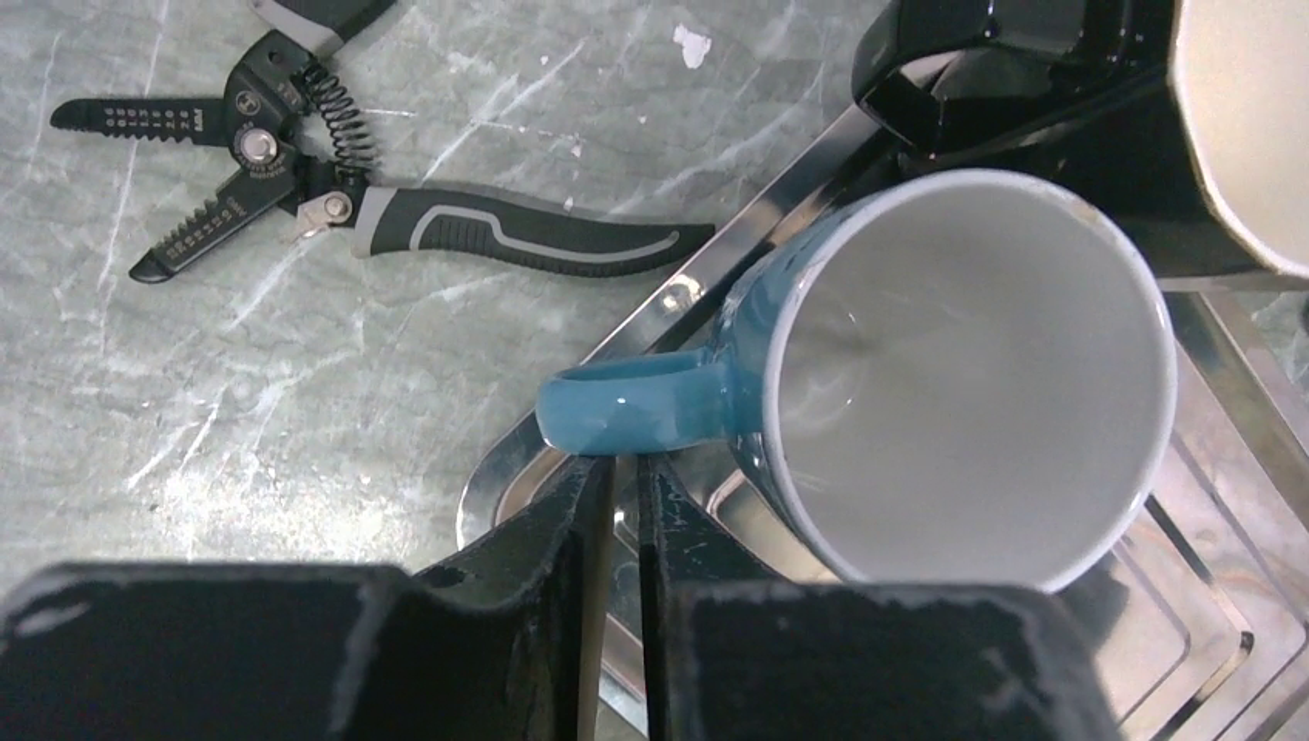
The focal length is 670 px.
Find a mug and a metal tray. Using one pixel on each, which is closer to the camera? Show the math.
Mug: pixel (930, 378), depth ≈ 16.9 cm
Metal tray: pixel (1187, 605), depth ≈ 26.9 cm
Depths: 16.9 < 26.9
Closer to the camera: mug
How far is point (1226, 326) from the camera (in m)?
0.246
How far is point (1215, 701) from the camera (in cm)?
27.9
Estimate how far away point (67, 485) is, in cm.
18.9
